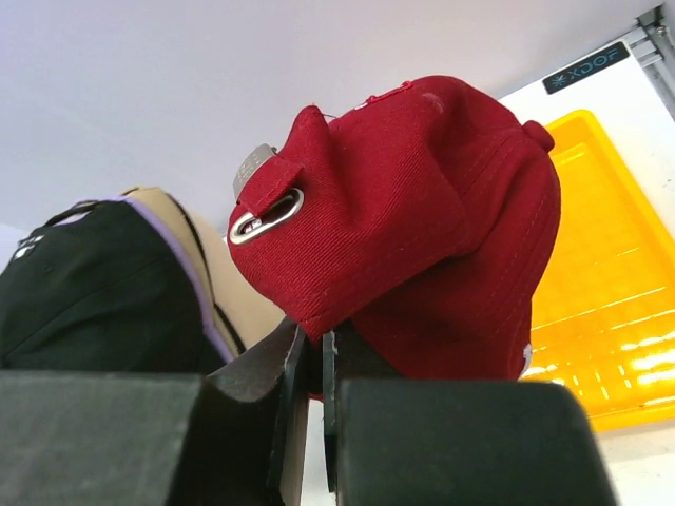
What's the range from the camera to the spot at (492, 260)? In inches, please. The spot at (492, 260) sits about 5.1 inches away.
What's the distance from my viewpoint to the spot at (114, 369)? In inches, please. Somewhere near 12.5 inches.
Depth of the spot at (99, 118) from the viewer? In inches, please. That's 26.7 inches.
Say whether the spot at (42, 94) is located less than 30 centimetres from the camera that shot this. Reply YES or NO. NO.
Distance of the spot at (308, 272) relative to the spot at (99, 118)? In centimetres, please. About 73.5 centimetres, straight-line.
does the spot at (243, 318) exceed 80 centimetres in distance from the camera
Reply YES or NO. NO.
